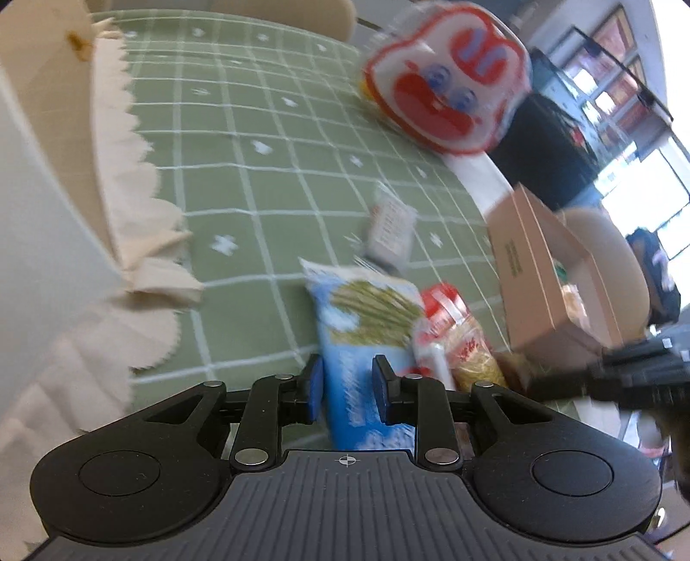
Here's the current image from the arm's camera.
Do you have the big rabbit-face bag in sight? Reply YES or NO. YES
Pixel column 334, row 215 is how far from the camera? 24.6 cm
